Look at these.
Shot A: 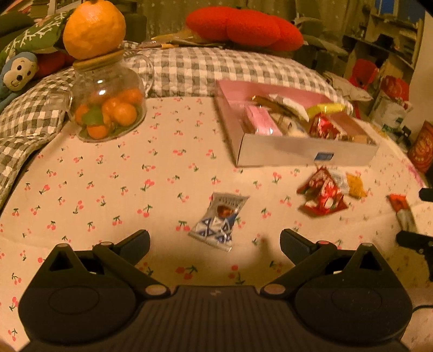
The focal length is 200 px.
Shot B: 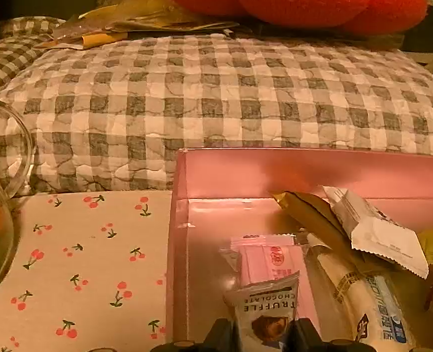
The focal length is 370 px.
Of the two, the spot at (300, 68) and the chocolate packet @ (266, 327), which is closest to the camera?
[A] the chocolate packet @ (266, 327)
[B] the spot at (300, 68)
A

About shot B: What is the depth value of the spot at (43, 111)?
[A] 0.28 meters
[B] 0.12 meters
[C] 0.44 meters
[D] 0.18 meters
A

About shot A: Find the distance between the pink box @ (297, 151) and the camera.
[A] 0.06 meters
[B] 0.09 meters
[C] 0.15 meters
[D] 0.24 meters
D

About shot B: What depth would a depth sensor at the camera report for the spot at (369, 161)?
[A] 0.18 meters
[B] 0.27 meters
B

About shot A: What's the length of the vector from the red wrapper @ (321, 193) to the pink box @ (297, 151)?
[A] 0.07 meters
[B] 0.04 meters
A

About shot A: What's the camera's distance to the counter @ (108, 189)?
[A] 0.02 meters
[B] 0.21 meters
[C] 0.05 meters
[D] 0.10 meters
B

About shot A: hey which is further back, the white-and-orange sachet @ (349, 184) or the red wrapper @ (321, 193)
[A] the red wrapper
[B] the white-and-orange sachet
B

